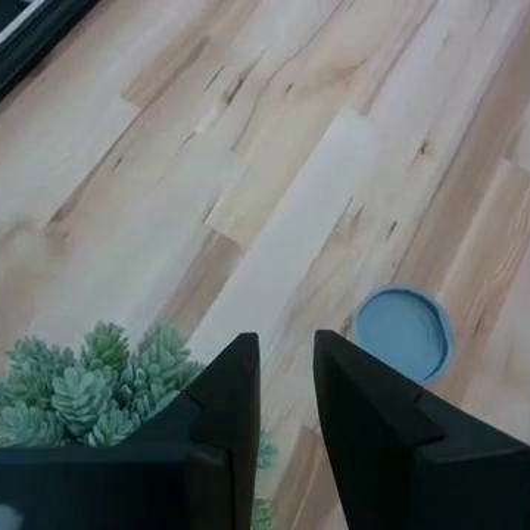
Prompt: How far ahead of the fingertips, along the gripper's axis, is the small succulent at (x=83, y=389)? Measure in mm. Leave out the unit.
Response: 53

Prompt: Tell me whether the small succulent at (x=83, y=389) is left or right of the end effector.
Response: left

